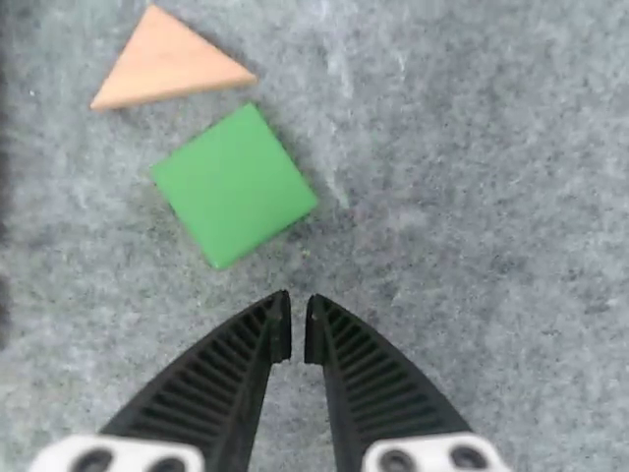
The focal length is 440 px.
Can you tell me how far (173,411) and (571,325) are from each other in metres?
0.124

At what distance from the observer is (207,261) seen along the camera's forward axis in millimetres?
136

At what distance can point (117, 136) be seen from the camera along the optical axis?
135 mm

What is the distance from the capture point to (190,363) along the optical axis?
9.6 centimetres

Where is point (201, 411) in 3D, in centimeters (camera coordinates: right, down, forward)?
(-2.3, 3.3, 8.3)

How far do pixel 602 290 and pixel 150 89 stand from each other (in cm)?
15.4

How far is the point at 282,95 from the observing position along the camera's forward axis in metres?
0.137

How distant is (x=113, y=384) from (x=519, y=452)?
5.09 inches

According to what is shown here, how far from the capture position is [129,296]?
136 mm

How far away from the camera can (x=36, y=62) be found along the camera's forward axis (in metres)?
0.133

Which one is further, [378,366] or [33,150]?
[33,150]

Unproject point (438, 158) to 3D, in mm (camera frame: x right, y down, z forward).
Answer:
(36, -25, 140)

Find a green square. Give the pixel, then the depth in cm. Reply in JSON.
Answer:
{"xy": [234, 185], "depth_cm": 12.7}

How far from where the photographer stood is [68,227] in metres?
0.135

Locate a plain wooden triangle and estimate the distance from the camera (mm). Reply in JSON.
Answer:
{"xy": [161, 65], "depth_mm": 128}

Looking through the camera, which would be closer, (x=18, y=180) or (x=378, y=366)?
(x=378, y=366)

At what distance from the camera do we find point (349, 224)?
0.139m

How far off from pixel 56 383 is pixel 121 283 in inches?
1.42
